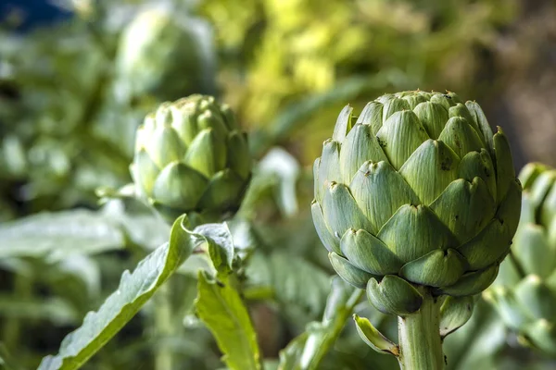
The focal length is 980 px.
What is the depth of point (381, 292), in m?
0.464
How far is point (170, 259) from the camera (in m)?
0.496
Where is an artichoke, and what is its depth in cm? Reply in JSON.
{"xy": [415, 198], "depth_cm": 45.1}
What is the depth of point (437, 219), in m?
0.448
